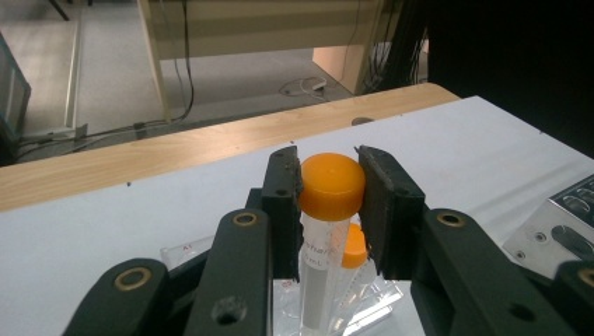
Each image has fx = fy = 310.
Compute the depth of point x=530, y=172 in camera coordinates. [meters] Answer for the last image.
0.41

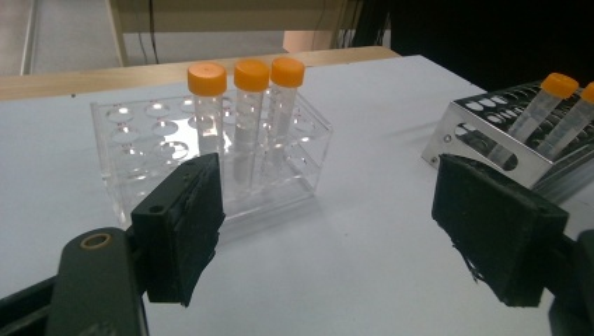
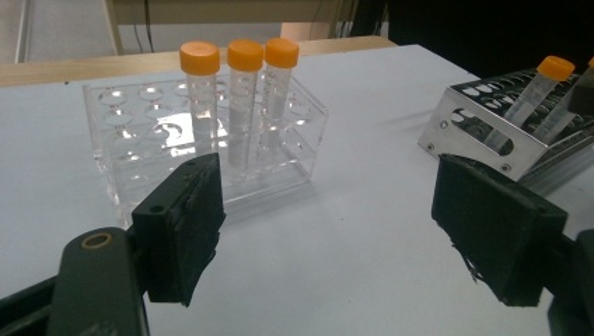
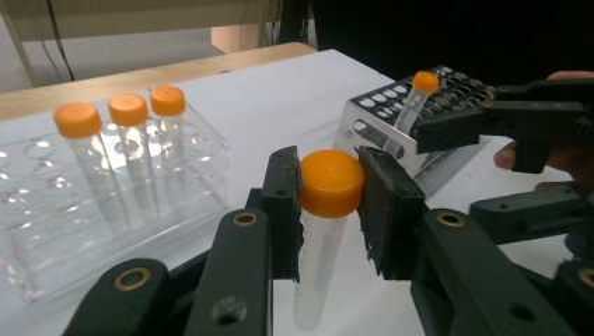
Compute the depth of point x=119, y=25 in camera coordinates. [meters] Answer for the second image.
1.30

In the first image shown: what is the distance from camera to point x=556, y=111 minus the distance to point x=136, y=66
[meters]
-1.09

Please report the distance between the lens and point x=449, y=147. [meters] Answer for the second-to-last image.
0.32

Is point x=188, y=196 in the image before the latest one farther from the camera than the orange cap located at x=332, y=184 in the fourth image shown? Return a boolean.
False

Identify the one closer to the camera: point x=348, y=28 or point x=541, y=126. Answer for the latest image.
point x=541, y=126

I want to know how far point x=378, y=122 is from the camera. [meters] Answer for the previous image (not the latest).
0.37

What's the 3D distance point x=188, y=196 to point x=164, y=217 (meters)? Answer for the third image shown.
0.01

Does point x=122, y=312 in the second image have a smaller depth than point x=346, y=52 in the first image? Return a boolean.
True

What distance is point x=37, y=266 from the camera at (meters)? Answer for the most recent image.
0.22

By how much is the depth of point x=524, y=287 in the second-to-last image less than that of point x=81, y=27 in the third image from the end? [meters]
2.04

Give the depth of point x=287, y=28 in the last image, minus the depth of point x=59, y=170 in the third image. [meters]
1.29

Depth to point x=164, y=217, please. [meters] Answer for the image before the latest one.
0.06

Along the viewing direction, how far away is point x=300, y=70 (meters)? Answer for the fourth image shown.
0.55

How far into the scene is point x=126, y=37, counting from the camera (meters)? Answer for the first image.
2.42

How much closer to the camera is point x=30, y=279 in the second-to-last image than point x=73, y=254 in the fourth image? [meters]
0.05

